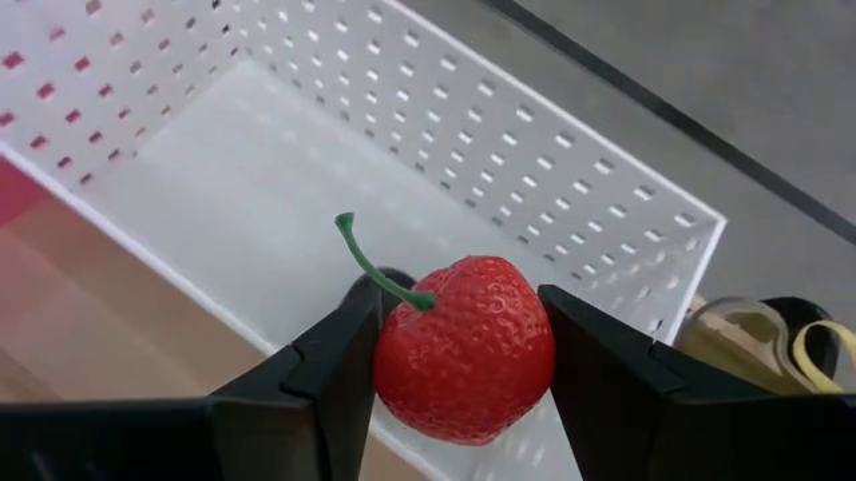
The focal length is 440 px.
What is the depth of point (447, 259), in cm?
27.2
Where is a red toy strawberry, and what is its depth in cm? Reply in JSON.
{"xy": [464, 352], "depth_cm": 8.6}
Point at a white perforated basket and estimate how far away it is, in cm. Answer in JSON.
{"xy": [233, 119], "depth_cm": 28.2}
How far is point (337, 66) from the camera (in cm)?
24.1
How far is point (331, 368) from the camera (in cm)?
6.6
